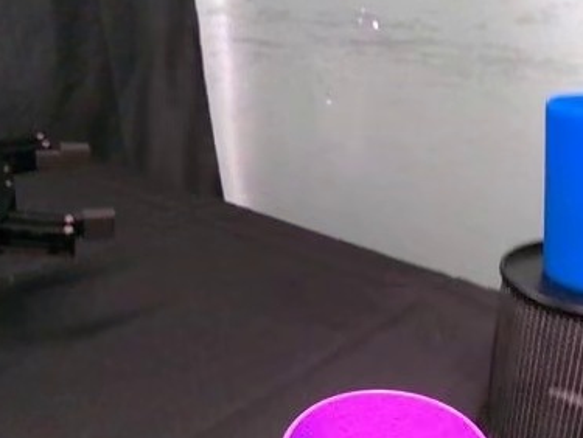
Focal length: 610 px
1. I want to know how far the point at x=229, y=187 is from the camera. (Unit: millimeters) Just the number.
1159
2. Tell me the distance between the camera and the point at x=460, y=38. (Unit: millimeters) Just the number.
764
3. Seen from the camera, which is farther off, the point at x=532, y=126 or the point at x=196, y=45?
point at x=196, y=45
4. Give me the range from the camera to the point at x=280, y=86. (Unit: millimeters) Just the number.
1008
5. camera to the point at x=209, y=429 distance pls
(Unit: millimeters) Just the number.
330
